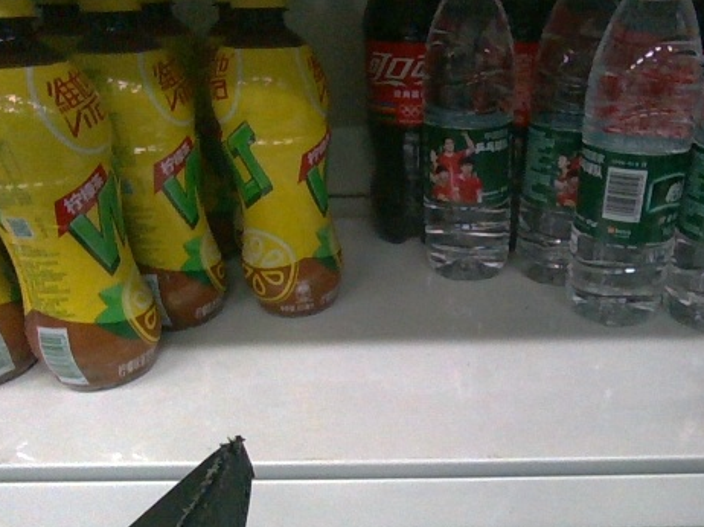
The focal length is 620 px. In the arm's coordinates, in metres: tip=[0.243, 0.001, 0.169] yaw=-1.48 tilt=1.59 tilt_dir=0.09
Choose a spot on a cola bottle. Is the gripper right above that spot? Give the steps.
Cola bottle: pixel (396, 102)
Where the gripper would land: below the image
Error right in the image ~ -0.042 m
Error up in the image ~ 0.406 m
Image right, in the arm's axes = (cos(yaw), sin(yaw)) = (cos(-1.48), sin(-1.48)) = (0.091, -0.996)
Image up, in the arm's axes = (-sin(yaw), cos(yaw)) = (0.996, 0.091)
Move = error right * image right + error up * image up = -0.042 * (0.091, -0.996) + 0.406 * (0.996, 0.091) = (0.401, 0.079) m
New position = tip + move = (0.243, 0.001) + (0.401, 0.079) = (0.644, 0.080) m
Length of the move = sqrt(0.401**2 + 0.079**2) = 0.409 m
Lined up (within 0.02 m)? 0.409 >= 0.02, so no
